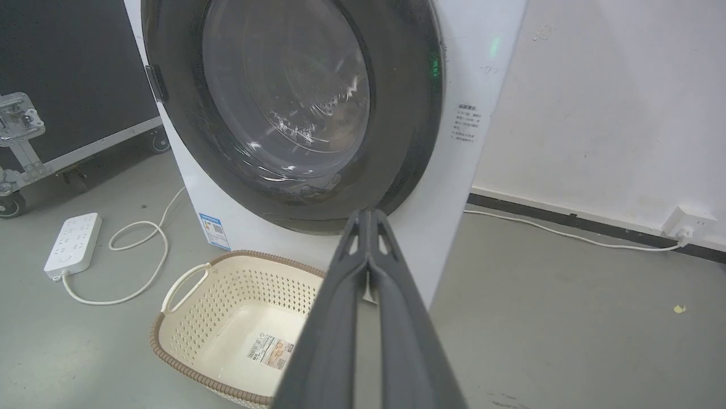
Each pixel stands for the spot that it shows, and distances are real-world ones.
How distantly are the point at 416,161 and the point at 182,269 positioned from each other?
0.703m

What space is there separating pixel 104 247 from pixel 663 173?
161.6cm

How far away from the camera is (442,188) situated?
0.410 meters

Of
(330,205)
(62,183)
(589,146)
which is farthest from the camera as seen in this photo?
(62,183)

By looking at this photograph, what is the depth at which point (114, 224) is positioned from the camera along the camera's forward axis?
864 mm

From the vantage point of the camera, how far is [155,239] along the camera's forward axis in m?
0.818

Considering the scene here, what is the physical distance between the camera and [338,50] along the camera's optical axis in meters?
0.381

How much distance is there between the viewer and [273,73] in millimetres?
452

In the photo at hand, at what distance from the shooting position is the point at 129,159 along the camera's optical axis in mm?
1211

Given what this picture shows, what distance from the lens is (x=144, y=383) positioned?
509mm

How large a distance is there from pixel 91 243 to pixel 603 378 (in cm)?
132.4

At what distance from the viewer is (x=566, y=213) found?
0.881m

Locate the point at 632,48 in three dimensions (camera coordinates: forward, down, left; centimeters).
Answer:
(62.5, -37.1, -65.2)

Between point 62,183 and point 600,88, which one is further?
point 62,183

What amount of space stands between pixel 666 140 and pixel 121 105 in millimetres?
1747

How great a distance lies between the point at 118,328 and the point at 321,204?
56.6 cm

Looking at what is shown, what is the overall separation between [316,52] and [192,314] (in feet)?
1.722

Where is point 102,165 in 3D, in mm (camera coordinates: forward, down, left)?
(1156, -162, 1111)

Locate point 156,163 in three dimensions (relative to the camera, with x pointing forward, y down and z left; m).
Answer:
(1.186, -0.171, 0.889)

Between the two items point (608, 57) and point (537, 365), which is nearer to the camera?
point (537, 365)

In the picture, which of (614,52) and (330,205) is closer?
(330,205)

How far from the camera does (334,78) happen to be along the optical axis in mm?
410

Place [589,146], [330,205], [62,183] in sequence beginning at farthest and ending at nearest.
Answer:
[62,183] > [589,146] > [330,205]
